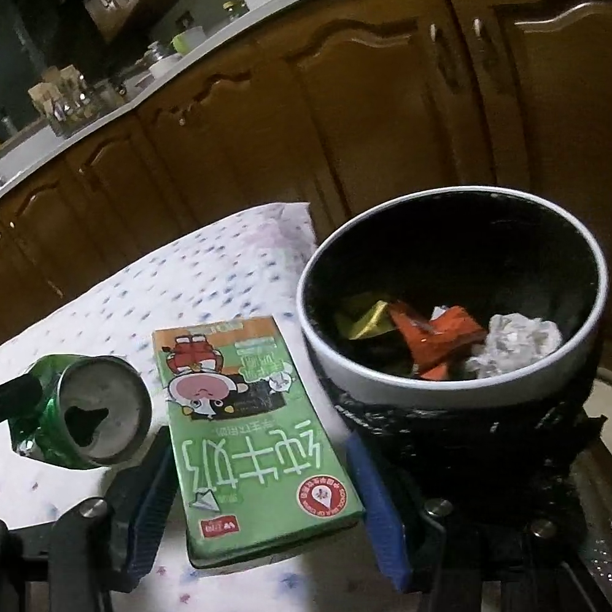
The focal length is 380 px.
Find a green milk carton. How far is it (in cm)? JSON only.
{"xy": [266, 485], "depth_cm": 9.8}
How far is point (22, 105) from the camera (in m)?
1.451
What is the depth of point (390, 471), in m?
0.090
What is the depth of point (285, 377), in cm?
12.6
